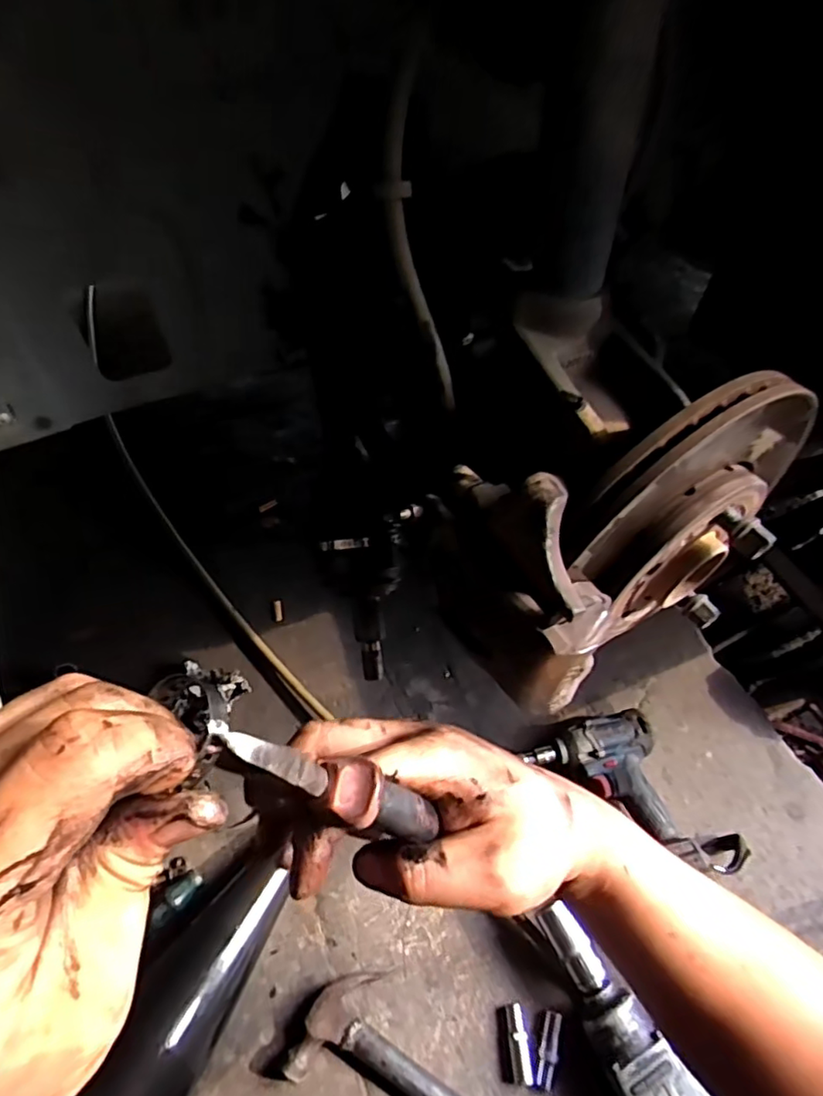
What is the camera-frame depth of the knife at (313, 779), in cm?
22.1
